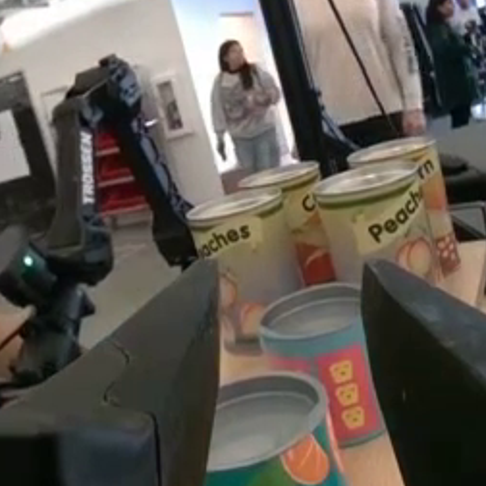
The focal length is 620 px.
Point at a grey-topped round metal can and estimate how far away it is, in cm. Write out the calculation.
Location: (371, 199)
Endpoints: (330, 239), (426, 218)
Size in pixels = sqrt((426 - 330)^2 + (239 - 218)^2) = 98 px
True size ≈ 6.0 cm
Depth = focal length * true size / size in pixels = 620 * 6.0 / 98 = 38.0 cm
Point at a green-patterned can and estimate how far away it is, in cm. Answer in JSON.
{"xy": [272, 463], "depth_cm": 20.0}
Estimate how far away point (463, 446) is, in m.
0.072
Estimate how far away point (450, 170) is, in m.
1.162
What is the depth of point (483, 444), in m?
0.068
